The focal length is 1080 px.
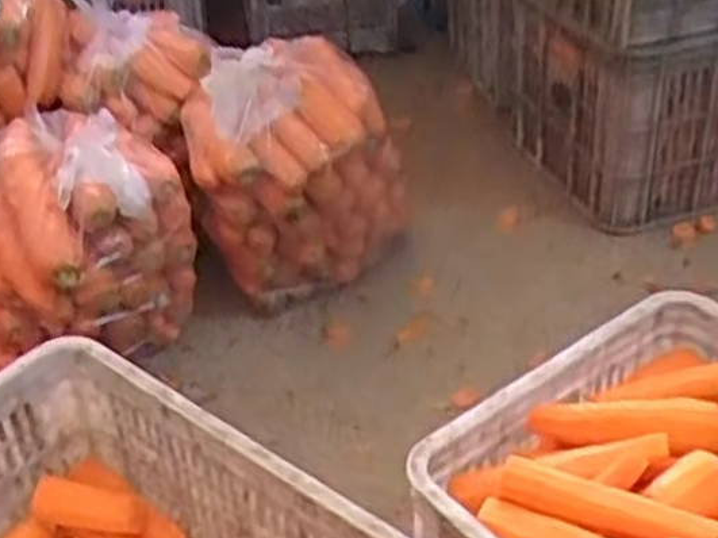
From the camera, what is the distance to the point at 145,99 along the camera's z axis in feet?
5.067

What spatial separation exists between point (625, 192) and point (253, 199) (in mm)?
633

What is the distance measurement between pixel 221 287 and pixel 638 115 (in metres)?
0.674

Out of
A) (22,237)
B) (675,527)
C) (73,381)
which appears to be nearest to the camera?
(675,527)

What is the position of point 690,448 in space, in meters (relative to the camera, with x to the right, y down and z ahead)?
(0.260, 0.141, 0.865)

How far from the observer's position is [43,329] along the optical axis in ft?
4.211

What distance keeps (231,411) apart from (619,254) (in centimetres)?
62.1

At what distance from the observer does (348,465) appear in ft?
4.122

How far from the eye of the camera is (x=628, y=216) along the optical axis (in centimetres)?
178.5

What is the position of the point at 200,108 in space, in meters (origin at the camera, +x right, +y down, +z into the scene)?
(-0.208, -0.211, 1.409)

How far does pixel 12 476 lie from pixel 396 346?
54.2cm

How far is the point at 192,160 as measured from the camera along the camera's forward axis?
4.702 ft

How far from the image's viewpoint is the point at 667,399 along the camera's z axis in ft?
2.935

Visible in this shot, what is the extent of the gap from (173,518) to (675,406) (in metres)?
0.463

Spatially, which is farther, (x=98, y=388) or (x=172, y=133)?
(x=172, y=133)

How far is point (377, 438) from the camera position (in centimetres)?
126.5

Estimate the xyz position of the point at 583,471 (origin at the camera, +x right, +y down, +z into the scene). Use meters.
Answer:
(0.167, 0.151, 0.817)

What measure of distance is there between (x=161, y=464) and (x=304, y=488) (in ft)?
0.681

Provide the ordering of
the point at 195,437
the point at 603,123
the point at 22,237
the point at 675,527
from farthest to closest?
the point at 603,123
the point at 22,237
the point at 195,437
the point at 675,527

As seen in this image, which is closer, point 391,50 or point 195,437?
point 195,437

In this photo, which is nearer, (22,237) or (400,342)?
(22,237)

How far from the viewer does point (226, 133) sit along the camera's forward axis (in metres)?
1.382

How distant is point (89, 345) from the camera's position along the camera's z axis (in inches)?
39.13
